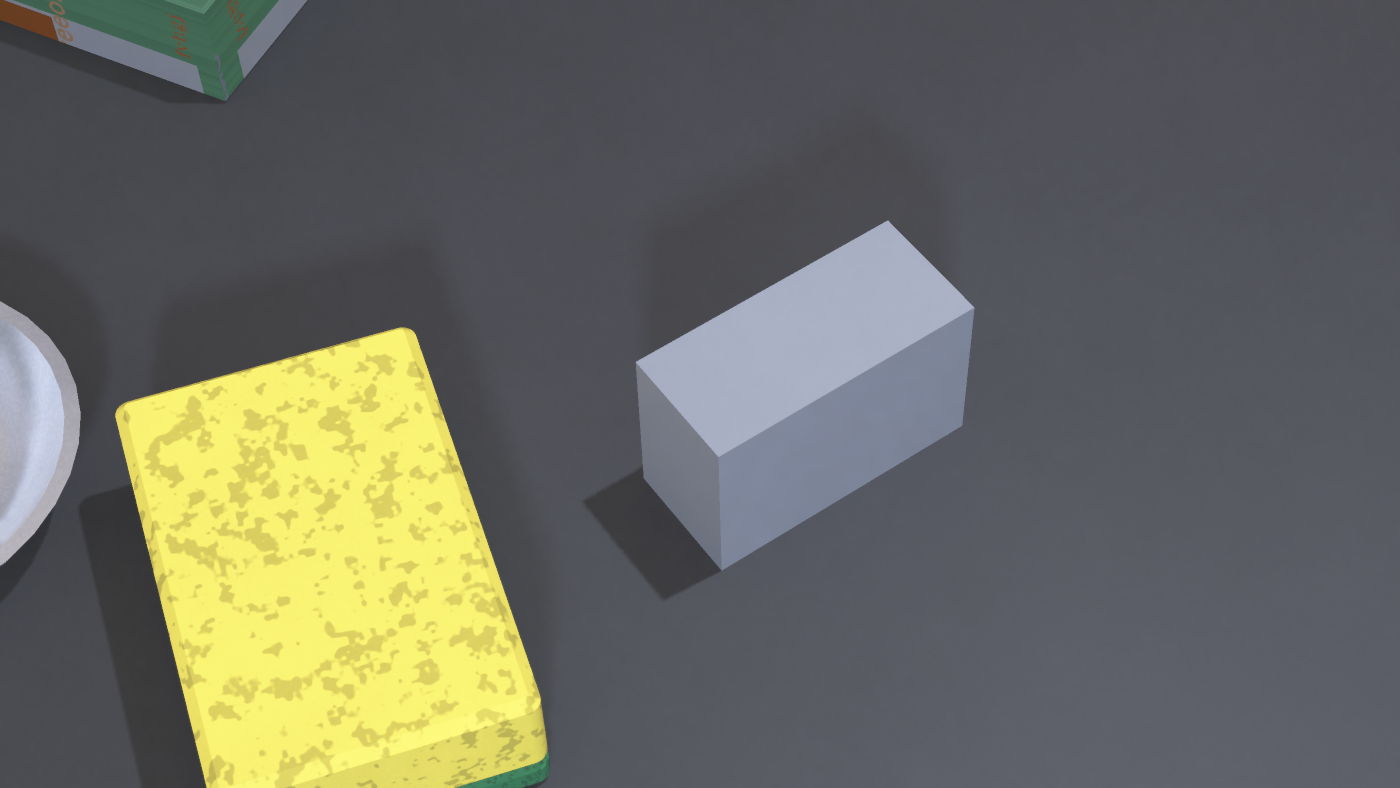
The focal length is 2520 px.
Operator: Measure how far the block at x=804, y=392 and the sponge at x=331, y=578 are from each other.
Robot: It comes to 88 mm.
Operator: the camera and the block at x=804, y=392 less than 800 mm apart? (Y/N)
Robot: Y
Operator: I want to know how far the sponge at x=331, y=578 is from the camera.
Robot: Estimated at 431 mm.
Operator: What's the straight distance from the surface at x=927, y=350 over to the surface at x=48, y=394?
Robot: 165 mm or so.
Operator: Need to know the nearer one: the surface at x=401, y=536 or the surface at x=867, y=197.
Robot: The surface at x=401, y=536 is the nearer one.
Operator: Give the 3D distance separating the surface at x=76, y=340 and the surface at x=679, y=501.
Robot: It comes to 128 mm.
